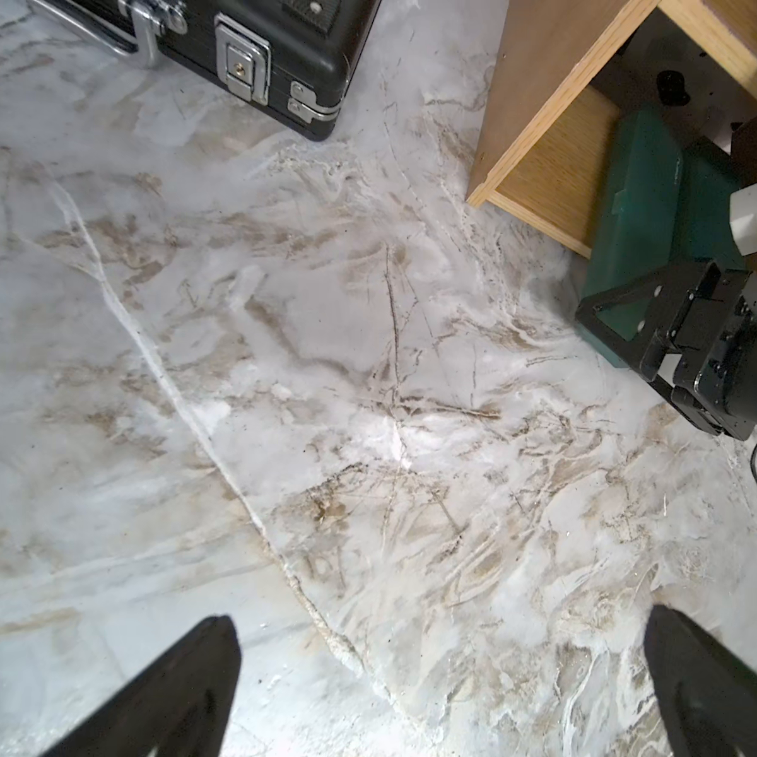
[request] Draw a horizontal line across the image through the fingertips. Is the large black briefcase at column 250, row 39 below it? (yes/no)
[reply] no
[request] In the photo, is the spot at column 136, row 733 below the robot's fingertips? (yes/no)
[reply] yes
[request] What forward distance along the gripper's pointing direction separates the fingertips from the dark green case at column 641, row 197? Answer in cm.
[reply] about 30.0 cm
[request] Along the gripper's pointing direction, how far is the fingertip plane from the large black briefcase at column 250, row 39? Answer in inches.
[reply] about 8.3 in
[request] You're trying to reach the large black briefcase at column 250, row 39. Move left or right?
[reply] left
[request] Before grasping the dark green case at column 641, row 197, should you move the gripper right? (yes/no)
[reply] yes
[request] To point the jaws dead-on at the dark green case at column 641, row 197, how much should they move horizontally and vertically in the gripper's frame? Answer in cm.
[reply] 15.6 cm right, 6.6 cm up
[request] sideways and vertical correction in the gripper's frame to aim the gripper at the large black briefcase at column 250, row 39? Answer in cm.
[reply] 9.9 cm left, 14.2 cm up
